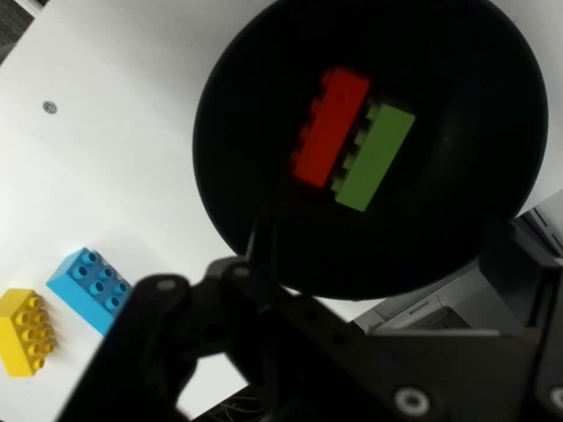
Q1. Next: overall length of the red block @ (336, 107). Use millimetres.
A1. 63

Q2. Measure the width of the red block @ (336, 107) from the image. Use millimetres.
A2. 20

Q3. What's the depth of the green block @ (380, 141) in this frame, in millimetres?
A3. 230

